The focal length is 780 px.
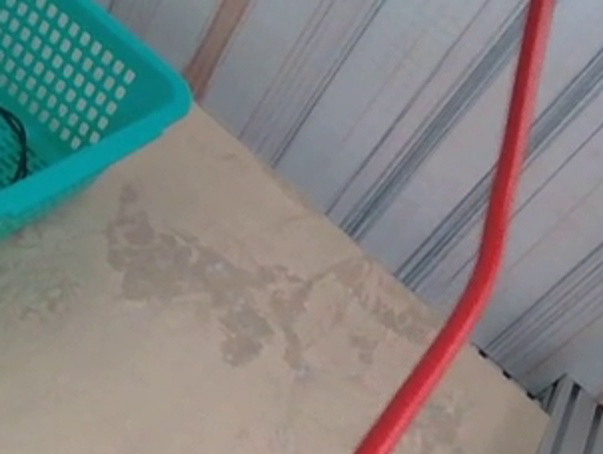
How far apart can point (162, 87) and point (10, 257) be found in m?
0.155

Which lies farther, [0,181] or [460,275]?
[460,275]

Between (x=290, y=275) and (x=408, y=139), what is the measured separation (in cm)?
19.0

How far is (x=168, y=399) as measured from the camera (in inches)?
19.41

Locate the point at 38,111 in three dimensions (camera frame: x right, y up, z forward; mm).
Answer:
(-198, 86, 589)

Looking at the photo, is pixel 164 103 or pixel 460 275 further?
pixel 460 275

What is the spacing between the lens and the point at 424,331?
68.6 centimetres

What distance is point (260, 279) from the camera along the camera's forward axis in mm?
620

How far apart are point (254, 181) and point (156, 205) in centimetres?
12.0

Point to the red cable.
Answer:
(452, 337)

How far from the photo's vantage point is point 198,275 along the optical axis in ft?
1.922

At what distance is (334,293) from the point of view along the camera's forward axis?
2.157 feet

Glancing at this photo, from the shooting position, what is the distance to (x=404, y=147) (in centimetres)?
74.5

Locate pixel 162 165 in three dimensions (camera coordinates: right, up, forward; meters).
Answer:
(-0.116, 0.050, 0.653)

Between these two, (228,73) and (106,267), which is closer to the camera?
(106,267)

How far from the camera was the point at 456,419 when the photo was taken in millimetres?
627

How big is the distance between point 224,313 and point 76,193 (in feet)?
0.455

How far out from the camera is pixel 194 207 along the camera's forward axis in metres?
0.638
